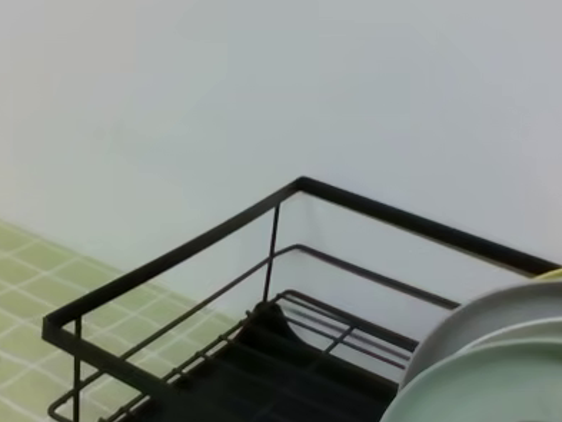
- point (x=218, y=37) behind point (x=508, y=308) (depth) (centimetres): 18.1
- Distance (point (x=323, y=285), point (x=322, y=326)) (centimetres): 3.2
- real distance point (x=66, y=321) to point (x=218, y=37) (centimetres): 25.3
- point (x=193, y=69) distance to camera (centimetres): 62.4
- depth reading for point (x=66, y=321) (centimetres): 43.9
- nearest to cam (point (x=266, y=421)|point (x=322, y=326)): point (x=266, y=421)
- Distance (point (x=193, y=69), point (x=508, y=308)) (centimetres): 30.0
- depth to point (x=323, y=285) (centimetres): 65.2
